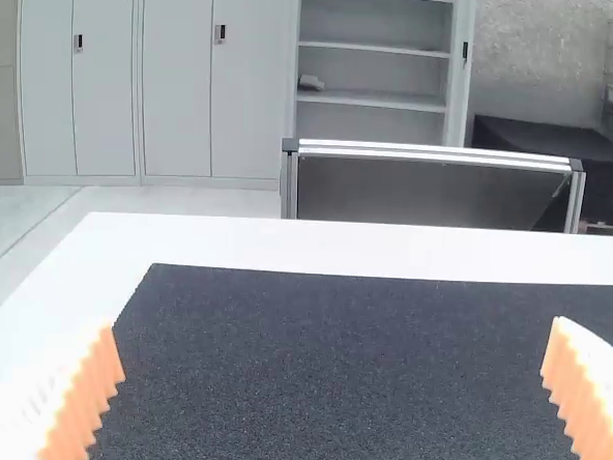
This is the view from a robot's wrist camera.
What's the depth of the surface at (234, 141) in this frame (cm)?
363.8 centimetres
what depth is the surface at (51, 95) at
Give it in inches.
140.9 inches
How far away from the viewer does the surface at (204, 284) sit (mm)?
803 millimetres
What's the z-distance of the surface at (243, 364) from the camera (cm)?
62.5 centimetres
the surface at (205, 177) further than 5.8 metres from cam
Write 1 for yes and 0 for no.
0
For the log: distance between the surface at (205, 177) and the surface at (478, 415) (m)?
3.376 metres
